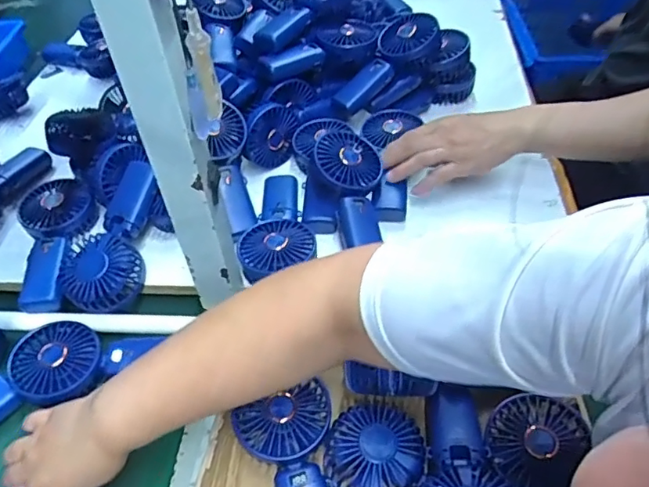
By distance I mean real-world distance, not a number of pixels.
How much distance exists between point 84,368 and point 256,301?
0.263 m

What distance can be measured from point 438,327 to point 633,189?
1.884 ft

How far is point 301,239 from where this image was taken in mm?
606

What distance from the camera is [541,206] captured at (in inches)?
26.22

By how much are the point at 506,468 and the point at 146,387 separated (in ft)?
0.986

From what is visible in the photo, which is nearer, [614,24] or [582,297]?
[582,297]

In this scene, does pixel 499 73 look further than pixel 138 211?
Yes

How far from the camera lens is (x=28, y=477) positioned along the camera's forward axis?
446 mm

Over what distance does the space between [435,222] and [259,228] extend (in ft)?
0.708

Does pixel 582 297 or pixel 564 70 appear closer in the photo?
pixel 582 297

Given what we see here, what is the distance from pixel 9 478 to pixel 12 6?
3.872 feet

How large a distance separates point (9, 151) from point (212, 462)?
2.105ft

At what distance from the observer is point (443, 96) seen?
82.1cm

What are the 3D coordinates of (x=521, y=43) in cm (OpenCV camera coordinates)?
(48.0, -48.7, 132.6)

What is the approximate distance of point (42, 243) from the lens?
24.83 inches

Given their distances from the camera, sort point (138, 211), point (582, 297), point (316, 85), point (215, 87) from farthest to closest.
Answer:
1. point (316, 85)
2. point (138, 211)
3. point (215, 87)
4. point (582, 297)

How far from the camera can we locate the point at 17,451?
1.513 feet

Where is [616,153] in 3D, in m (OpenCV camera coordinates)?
(0.346, -0.106, 0.645)

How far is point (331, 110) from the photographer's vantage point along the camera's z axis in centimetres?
75.0

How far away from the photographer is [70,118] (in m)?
0.698

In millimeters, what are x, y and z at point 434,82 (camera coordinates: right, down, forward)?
(159, -234, 792)

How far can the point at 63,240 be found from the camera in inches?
24.81

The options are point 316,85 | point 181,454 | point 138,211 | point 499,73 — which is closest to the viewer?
point 181,454
